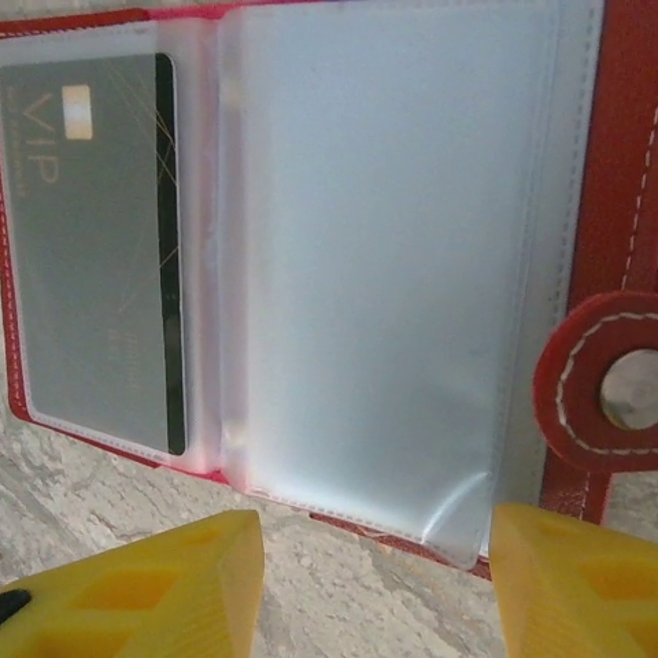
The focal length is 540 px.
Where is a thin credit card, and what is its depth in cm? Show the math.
Position in the image: (87, 124)
Edge pixels: (85, 60), (98, 430)
Apparent size = √((98 − 85)² + (430 − 60)²) = 370 px
True size ≈ 8.5 cm
Distance from the camera = focal length × true size / apparent size = 540 × 8.5 / 370 = 12.4 cm
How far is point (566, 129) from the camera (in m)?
0.081
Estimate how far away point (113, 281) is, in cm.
12.0
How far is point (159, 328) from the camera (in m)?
0.118
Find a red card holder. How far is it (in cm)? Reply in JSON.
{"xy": [644, 314], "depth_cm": 6.1}
